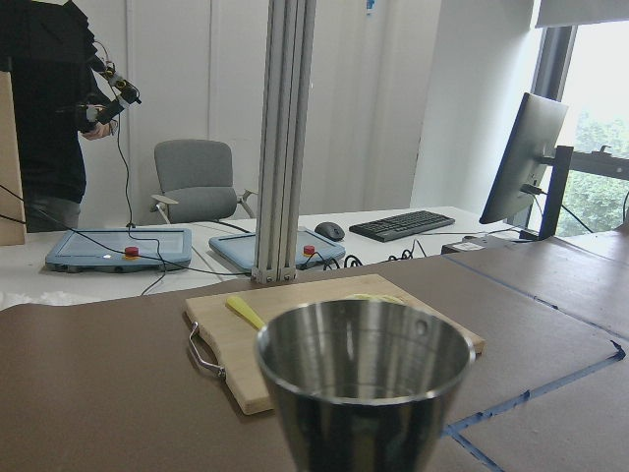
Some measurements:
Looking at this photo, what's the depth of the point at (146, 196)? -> It's about 2.498 meters away.
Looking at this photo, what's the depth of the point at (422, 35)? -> It's about 2.416 meters away.
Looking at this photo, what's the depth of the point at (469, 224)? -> It's about 1.677 meters away.
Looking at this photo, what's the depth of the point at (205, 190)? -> It's about 2.425 meters away.
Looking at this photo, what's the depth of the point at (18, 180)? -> It's about 1.063 meters away.
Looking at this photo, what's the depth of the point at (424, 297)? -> It's about 0.749 meters away.
